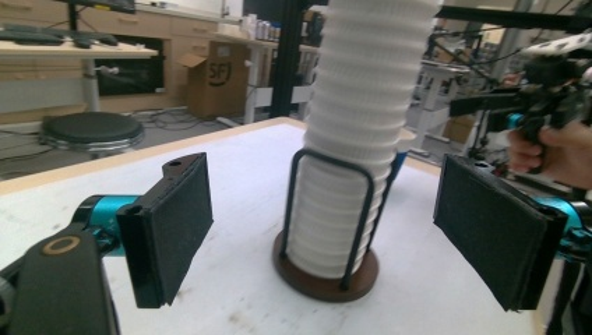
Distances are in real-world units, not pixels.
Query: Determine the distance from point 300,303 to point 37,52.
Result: approx. 54.1 inches
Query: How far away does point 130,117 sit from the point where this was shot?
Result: approx. 48.0 inches
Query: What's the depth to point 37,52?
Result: approx. 43.1 inches
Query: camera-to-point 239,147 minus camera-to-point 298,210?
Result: approx. 11.3 inches
